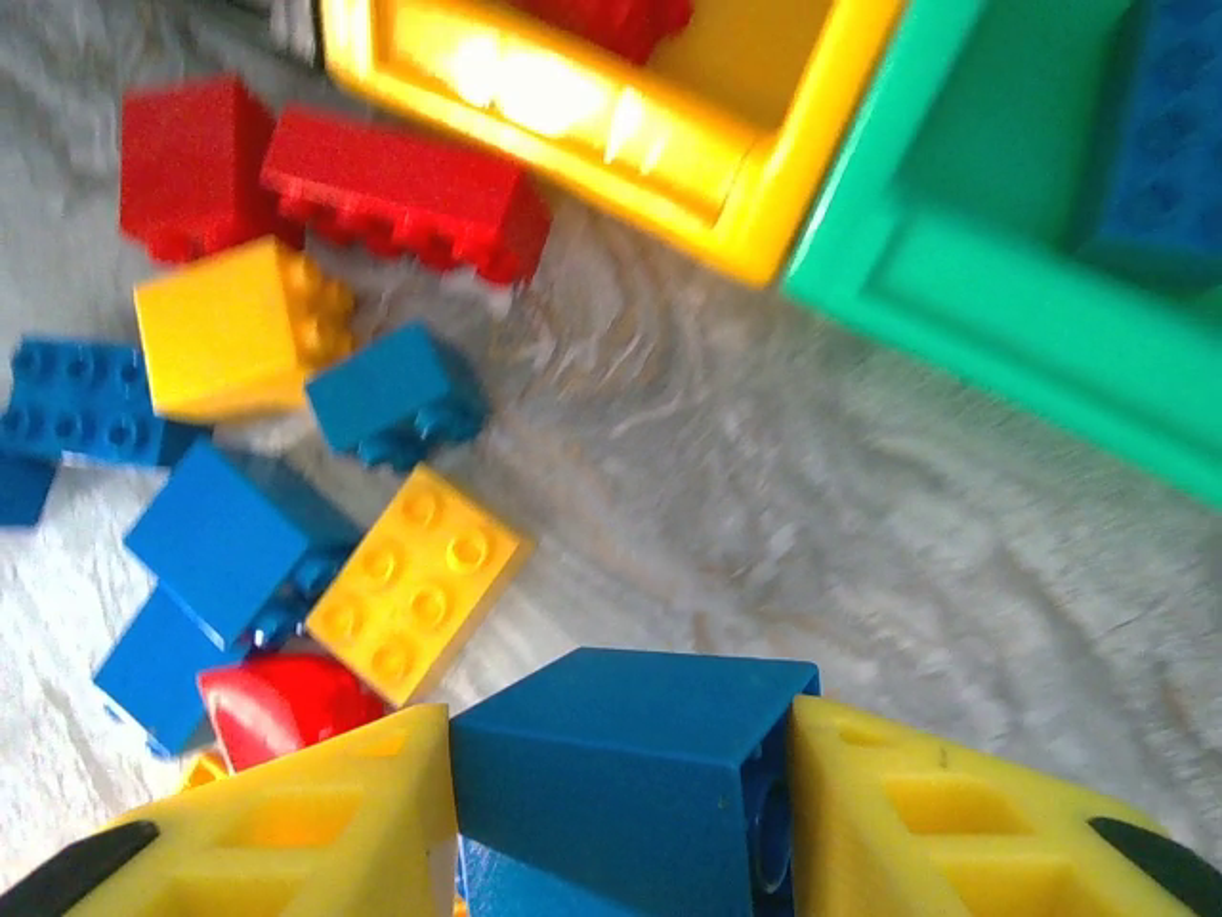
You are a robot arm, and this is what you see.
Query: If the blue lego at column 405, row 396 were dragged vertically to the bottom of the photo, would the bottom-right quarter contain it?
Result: No.
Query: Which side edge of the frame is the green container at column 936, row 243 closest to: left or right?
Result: Right.
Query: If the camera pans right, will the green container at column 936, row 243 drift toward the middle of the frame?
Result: Yes.
